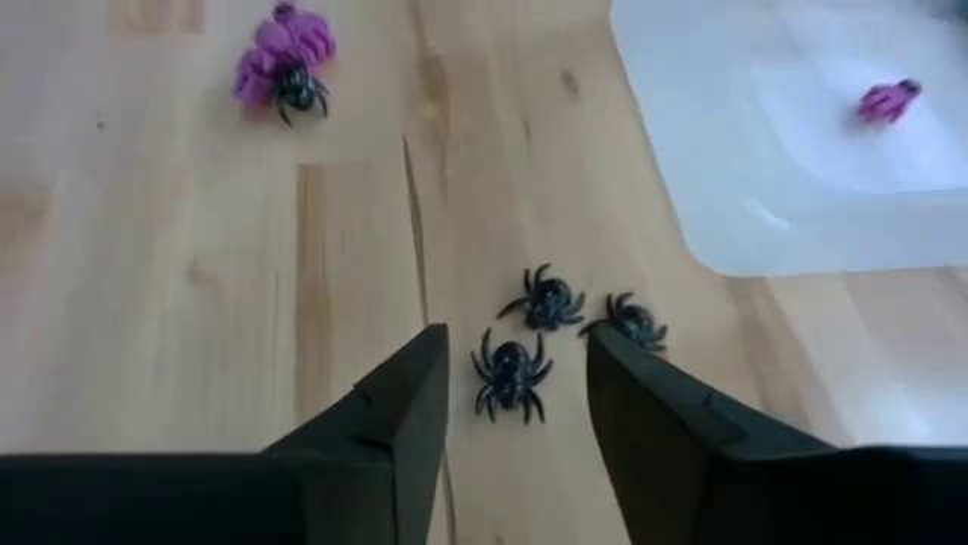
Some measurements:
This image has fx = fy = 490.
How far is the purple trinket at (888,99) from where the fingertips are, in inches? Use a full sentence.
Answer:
Measured from the fingertips, the purple trinket at (888,99) is 10.2 in away.
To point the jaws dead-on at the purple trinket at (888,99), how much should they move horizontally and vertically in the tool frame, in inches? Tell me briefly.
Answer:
Move the gripper 7.6 in right and 2.0 in up.
